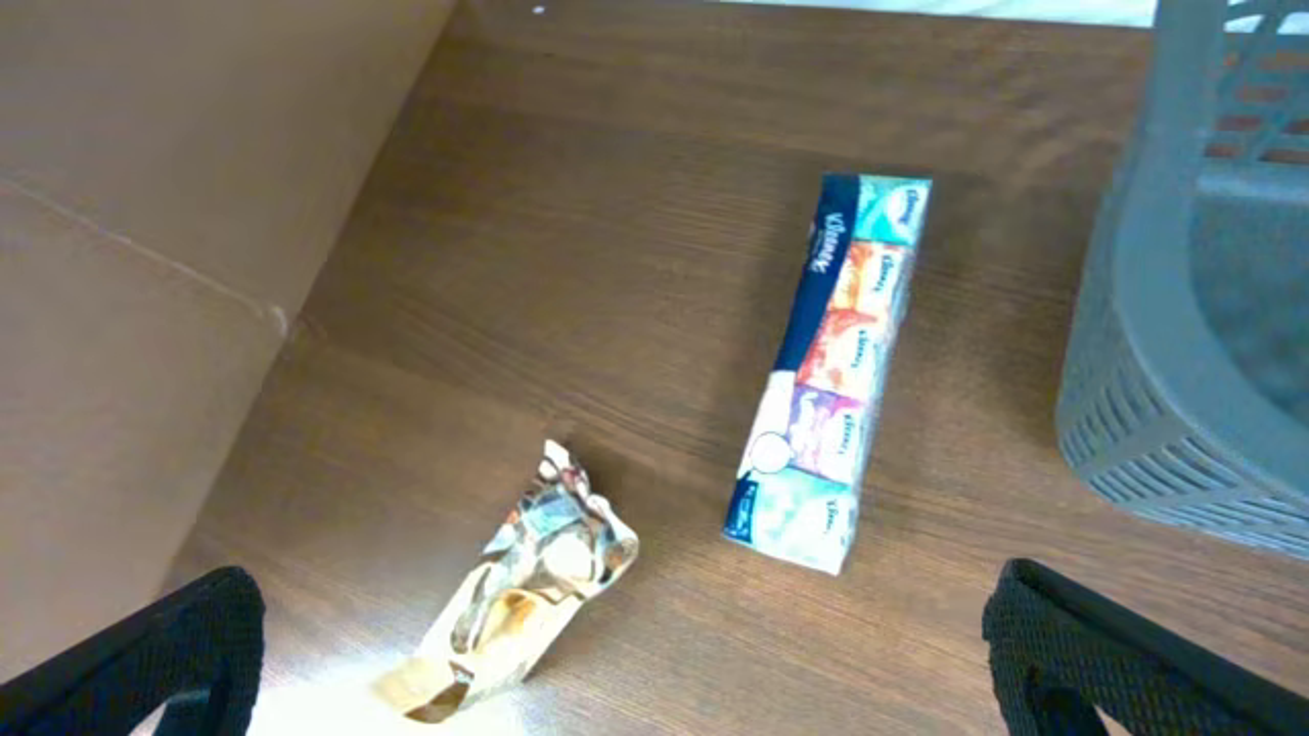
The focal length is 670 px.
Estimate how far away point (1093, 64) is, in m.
0.506
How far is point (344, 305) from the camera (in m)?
0.640
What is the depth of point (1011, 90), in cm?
51.7
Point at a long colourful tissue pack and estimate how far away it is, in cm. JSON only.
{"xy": [792, 512], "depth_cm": 40.3}
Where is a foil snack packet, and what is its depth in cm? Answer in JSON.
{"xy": [561, 550], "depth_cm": 44.7}
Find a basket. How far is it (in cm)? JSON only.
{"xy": [1183, 391], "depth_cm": 17.3}
